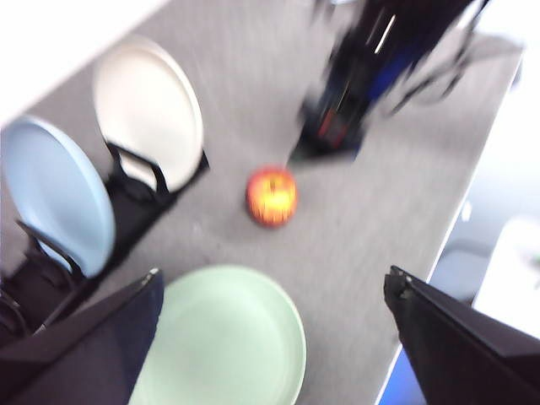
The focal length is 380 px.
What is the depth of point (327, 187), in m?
0.56
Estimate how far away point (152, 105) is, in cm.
55.1
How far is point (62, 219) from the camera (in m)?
0.51
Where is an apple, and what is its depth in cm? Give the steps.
Location: (270, 197)
Edges: (271, 166), (271, 227)
Apparent size = 227 − 166 = 61 px
Real size ≈ 8.1 cm
Distance = focal length × real size ÷ apparent size = 380 × 8.1 ÷ 61 = 50.5 cm
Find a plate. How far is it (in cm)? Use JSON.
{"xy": [221, 338], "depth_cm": 44.6}
